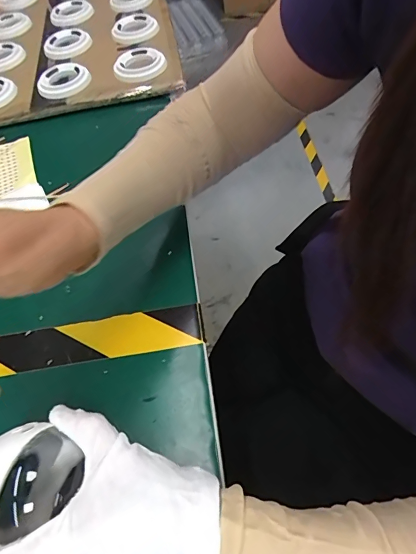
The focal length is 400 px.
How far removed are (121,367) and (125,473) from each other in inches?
4.34

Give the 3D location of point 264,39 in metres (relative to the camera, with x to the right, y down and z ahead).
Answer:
(0.041, -0.172, 0.292)

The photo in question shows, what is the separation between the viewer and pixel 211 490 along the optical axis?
0.222 m

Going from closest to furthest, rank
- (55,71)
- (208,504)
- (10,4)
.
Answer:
(208,504), (55,71), (10,4)

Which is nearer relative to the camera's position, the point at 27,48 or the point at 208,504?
the point at 208,504

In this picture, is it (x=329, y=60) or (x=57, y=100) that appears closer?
(x=329, y=60)

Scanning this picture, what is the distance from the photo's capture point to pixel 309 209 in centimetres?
162.3

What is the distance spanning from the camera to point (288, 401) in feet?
1.642

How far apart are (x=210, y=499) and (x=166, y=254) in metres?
0.224

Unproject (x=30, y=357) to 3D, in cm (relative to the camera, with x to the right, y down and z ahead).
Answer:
(-14.8, 6.7, 33.6)

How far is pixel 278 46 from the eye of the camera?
11.23 inches

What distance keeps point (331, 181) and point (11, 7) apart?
3.684 feet

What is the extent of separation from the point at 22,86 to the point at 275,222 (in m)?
1.098

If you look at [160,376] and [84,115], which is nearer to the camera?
[160,376]

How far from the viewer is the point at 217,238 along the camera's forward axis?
138.9 cm

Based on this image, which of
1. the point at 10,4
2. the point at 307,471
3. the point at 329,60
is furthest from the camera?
the point at 10,4

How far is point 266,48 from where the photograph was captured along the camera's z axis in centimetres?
29.0

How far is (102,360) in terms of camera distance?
328mm

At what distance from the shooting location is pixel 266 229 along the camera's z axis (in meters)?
1.542

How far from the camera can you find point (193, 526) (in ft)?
0.684

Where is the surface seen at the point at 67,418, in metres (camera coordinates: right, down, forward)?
(-0.085, 0.086, 0.245)

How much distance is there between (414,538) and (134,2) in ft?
2.677

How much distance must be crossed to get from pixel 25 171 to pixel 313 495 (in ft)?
1.625
